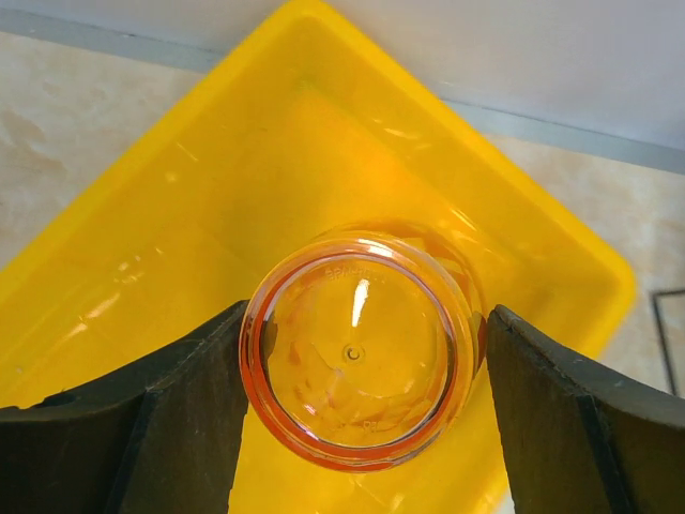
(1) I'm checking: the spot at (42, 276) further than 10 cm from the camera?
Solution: Yes.
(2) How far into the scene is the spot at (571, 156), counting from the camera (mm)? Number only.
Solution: 318
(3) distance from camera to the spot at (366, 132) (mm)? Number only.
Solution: 298
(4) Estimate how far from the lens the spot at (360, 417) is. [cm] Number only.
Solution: 12.1
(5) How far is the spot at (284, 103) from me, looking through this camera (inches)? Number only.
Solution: 11.6
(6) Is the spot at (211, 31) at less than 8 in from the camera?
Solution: No.
